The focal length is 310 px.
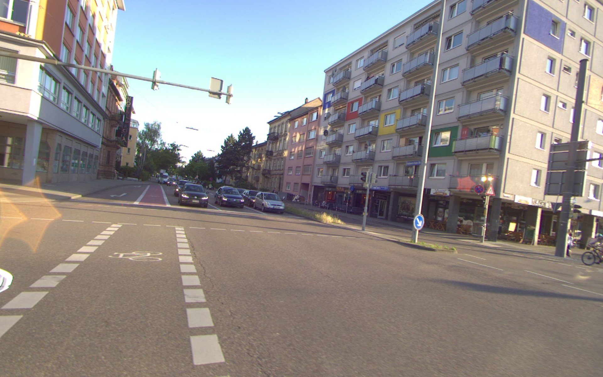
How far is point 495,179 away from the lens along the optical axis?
73.6 feet

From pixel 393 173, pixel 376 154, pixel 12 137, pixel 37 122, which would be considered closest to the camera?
pixel 37 122

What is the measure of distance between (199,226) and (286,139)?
173ft

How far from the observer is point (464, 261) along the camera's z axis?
410 inches

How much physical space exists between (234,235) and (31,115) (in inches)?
666

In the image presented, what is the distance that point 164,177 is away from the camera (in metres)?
69.2

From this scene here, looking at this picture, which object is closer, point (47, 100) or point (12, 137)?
point (47, 100)

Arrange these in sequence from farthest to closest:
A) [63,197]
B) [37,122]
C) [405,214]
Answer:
[405,214] > [37,122] > [63,197]

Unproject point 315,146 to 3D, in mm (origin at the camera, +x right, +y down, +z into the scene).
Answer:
(2026, -7757, 49656)

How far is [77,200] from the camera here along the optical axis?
17.4 meters

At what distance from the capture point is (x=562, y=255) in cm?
1862

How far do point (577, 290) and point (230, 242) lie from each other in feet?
29.9

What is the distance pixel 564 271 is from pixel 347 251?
8949mm

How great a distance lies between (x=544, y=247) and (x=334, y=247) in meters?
22.9

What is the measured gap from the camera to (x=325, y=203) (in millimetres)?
43668

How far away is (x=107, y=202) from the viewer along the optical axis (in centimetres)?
1743

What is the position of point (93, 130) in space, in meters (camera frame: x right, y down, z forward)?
(-22.95, -7.00, 33.99)

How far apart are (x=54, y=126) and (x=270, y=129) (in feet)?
174

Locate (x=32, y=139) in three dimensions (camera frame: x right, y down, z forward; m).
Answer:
(-17.08, -3.48, 19.59)

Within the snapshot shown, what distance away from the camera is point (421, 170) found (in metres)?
29.2

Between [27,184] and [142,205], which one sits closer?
[142,205]

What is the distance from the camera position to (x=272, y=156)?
69.2 metres

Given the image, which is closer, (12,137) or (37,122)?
(37,122)
